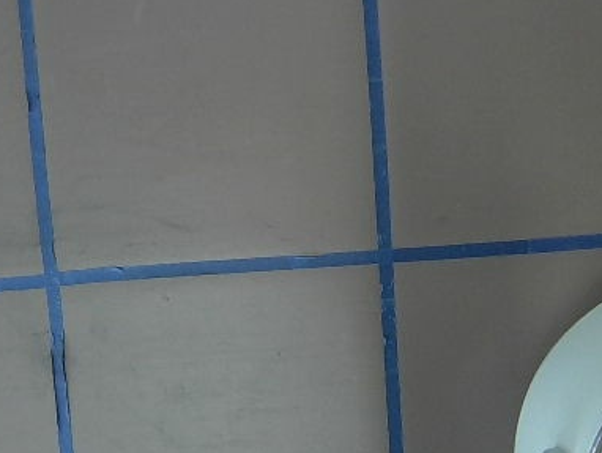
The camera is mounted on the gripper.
relative depth the surface at (131, 400) wrt the pot near (555, 417) - 9.0 cm.
the surface at (148, 398) range from camera - 52.0 cm.
the surface at (538, 117) to the pot near (555, 417) straight line - 20.1 cm.
the surface at (538, 117) depth (from camera) - 50.7 cm.
est. distance the surface at (486, 272) to the surface at (183, 130) - 23.3 cm.
the surface at (128, 112) camera distance - 51.4 cm.
the surface at (587, 16) camera range - 50.3 cm.
